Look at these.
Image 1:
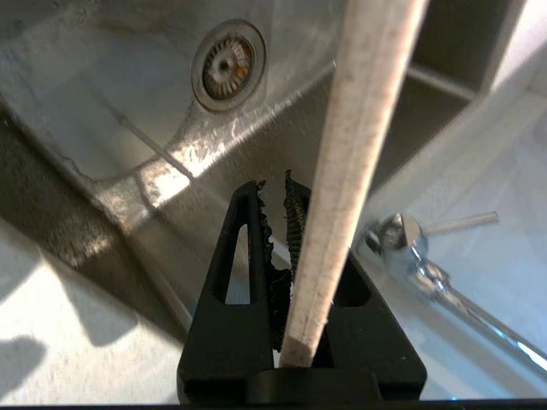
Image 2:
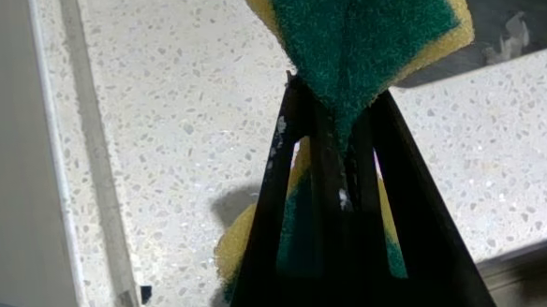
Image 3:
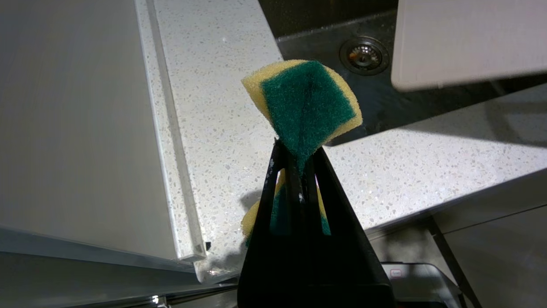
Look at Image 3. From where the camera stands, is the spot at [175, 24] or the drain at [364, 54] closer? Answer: the spot at [175, 24]
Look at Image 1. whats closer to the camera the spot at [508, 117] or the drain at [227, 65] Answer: The drain at [227, 65] is closer.
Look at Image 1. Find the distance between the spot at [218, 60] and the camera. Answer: Close to 455 millimetres.
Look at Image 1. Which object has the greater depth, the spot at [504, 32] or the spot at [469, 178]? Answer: That's the spot at [469, 178].
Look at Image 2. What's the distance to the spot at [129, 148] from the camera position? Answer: 290 millimetres or so.
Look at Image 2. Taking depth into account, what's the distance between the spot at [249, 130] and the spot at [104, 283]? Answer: ~97 millimetres
